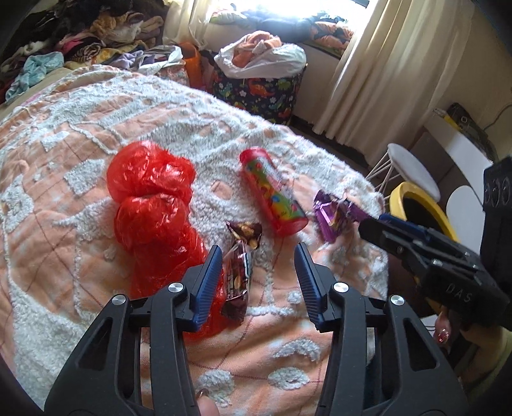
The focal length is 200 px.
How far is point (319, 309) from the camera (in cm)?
6.6
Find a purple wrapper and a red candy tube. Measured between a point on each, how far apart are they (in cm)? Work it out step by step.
Purple wrapper: pixel (335, 212), depth ≈ 17.8 cm
Red candy tube: pixel (283, 211), depth ≈ 15.8 cm
Offset across the image ≈ 5.3 cm
Depth offset = 17.8 - 15.8 = 2.0 cm
Total distance = √(offset across the image² + depth offset²) = √(5.3² + 2.0²) = 5.7 cm
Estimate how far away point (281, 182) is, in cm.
17.7
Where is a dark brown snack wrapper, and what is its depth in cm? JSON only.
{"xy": [237, 260], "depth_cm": 13.0}
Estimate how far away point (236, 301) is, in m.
0.11
